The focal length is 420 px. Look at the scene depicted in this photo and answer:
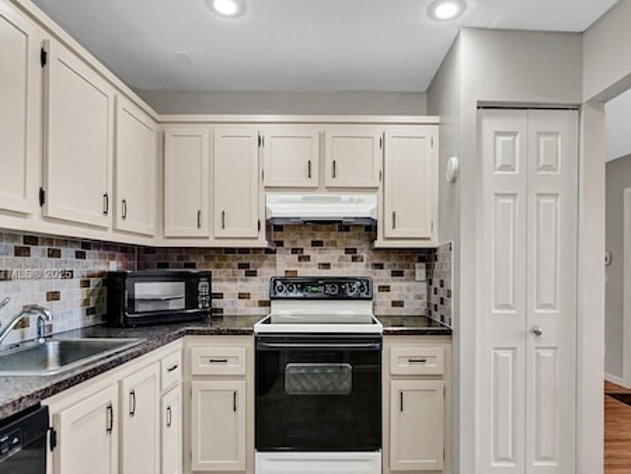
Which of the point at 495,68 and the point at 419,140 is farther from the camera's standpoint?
the point at 419,140

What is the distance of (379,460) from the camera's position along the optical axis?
2.23 m

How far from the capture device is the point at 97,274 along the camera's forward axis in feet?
8.48

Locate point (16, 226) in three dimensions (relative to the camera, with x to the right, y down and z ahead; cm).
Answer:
(-103, -3, 155)

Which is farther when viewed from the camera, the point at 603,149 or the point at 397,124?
the point at 397,124

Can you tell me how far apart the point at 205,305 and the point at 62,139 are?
133 centimetres

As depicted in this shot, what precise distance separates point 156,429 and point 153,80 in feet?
7.28

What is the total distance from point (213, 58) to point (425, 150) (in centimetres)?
138

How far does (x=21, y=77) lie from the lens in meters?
1.60

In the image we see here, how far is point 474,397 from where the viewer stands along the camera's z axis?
2.10 metres

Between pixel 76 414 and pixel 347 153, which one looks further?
pixel 347 153

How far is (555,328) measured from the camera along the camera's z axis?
7.05ft

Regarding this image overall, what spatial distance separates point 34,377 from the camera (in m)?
1.31

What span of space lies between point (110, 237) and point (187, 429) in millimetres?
1122

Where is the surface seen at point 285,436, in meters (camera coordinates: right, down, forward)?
(-0.16, 1.11, 2.27)

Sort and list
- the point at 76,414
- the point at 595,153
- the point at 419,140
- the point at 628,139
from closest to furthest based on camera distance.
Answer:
1. the point at 76,414
2. the point at 595,153
3. the point at 419,140
4. the point at 628,139

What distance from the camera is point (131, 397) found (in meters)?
1.74

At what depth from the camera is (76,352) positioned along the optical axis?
1928 millimetres

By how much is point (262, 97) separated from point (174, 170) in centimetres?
83

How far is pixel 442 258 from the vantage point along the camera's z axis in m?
2.56

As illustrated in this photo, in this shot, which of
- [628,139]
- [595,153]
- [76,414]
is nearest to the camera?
[76,414]

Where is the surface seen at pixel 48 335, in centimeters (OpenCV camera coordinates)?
(-125, 47, 204)

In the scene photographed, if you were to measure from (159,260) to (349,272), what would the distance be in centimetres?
137
